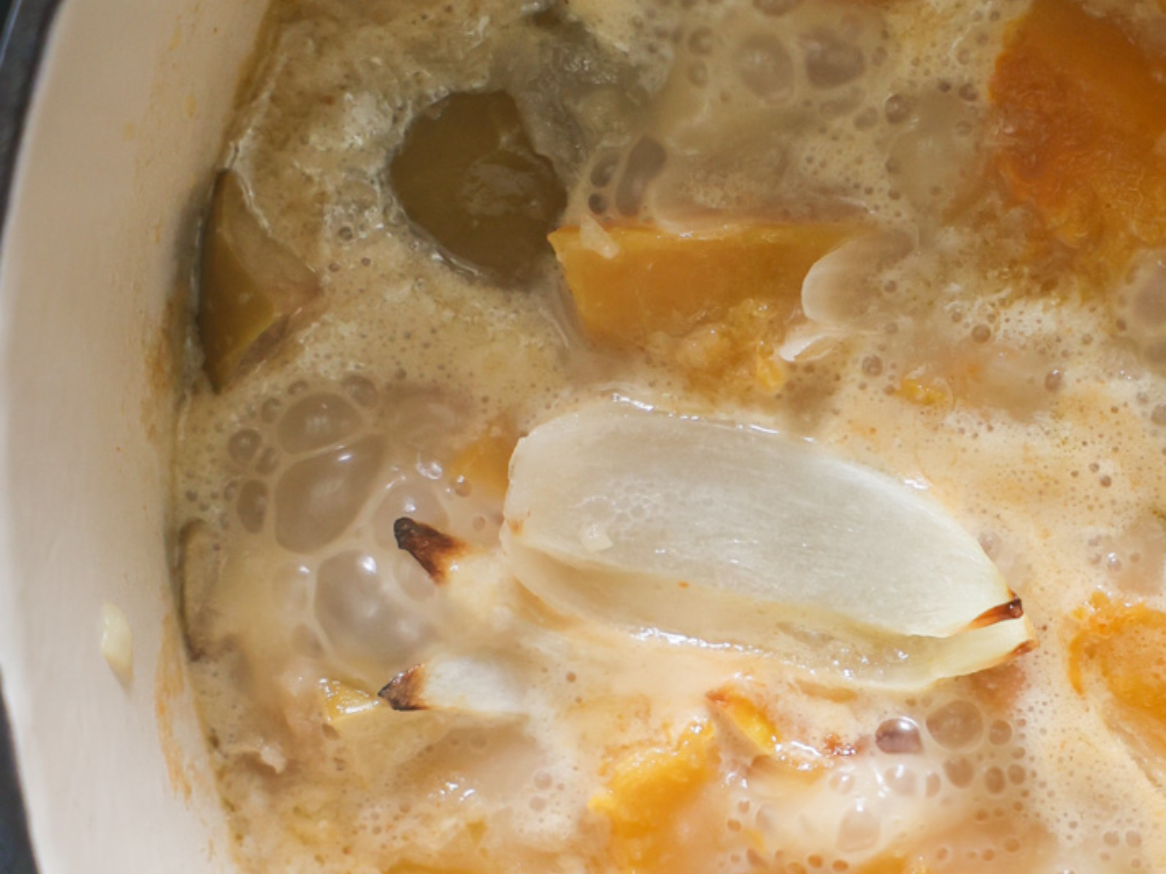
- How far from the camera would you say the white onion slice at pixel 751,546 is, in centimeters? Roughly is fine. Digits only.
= 35
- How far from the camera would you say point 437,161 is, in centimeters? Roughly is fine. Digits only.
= 35
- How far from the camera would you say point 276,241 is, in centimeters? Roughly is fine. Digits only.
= 35
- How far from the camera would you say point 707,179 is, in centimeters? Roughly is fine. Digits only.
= 36
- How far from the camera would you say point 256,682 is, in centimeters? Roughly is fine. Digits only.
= 36
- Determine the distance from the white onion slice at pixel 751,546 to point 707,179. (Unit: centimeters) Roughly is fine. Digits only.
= 5
